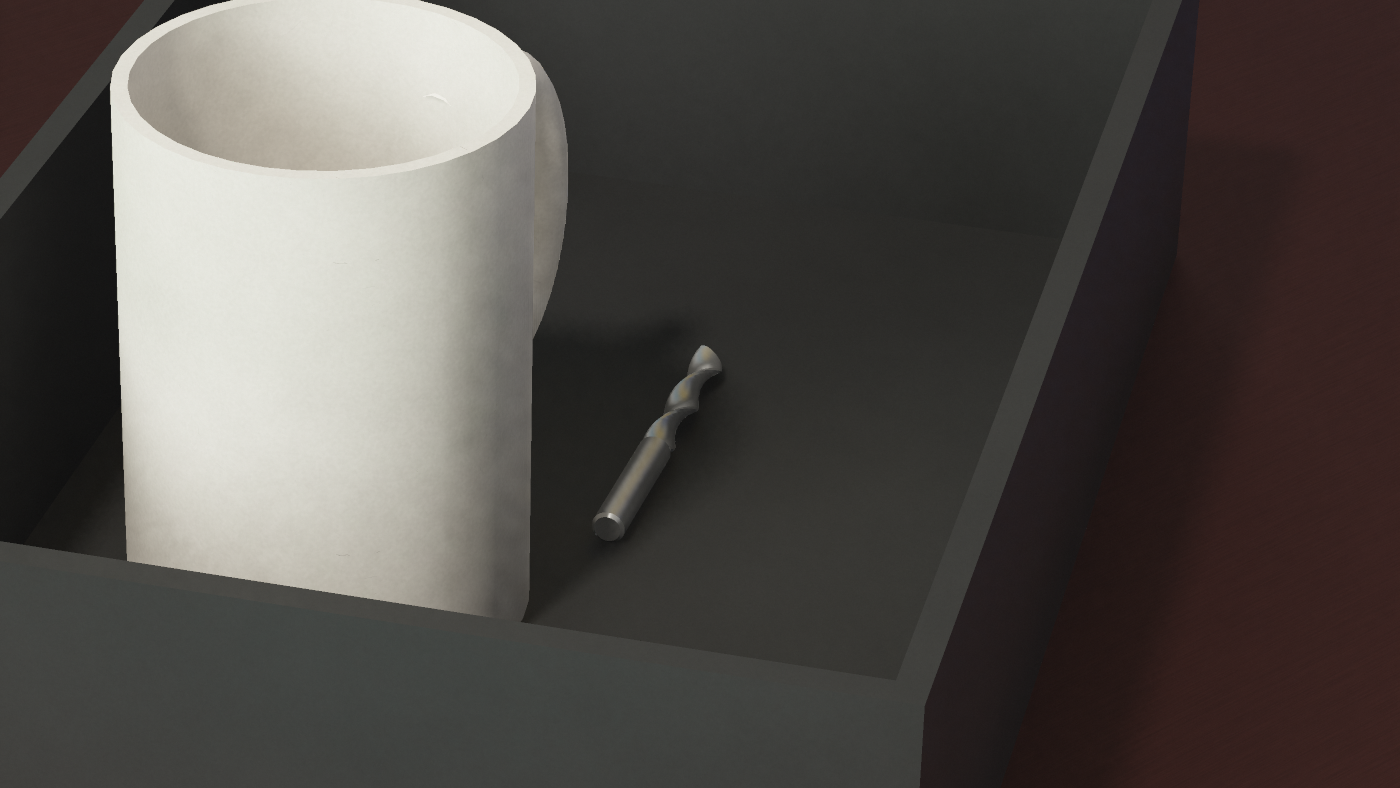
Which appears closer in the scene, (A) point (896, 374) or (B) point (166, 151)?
(B) point (166, 151)

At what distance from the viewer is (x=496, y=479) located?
2.868 feet

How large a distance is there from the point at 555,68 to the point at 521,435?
7.32 inches

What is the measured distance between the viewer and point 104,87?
92.9cm

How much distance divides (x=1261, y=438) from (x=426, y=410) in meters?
0.202

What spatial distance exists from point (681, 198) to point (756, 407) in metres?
0.092

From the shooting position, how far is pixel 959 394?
980mm

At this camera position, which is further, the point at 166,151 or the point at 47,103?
the point at 47,103

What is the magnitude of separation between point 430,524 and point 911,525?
0.373 ft

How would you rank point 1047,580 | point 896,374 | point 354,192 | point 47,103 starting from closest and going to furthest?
point 354,192, point 1047,580, point 896,374, point 47,103

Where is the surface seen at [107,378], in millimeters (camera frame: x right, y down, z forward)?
(-117, -3, 956)

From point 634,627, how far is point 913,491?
0.075 metres

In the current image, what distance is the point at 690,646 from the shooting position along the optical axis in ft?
2.939

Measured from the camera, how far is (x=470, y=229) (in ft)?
2.762

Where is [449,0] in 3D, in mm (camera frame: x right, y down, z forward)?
(-54, -85, 1047)

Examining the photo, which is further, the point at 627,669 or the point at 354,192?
the point at 354,192

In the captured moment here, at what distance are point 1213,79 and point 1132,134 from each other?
198mm

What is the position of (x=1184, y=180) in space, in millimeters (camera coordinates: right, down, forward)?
(108, -47, 1072)

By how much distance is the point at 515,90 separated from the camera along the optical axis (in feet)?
2.840

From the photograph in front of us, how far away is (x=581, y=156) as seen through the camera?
1.058m

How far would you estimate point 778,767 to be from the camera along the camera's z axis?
763mm

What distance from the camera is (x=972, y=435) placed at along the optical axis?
3.170 feet

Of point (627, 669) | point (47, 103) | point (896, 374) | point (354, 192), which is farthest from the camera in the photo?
point (47, 103)
